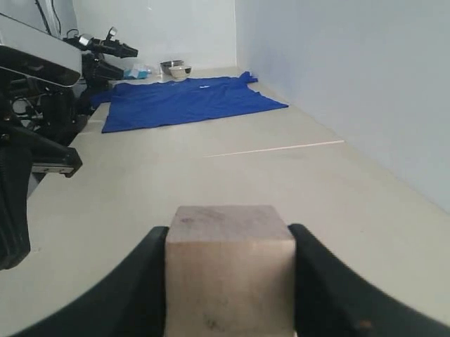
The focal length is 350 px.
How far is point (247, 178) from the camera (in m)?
0.648
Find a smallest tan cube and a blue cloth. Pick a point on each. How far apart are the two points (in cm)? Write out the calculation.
Smallest tan cube: pixel (230, 254), depth ≈ 9.9 cm
Blue cloth: pixel (193, 100), depth ≈ 118.1 cm
Offset across the image ≈ 24.4 cm
Depth offset = 118.1 - 9.9 = 108.2 cm
Straight-line distance = √(offset across the image² + depth offset²) = √(24.4² + 108.2²) = 110.9 cm
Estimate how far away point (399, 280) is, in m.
0.400
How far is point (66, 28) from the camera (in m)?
1.486
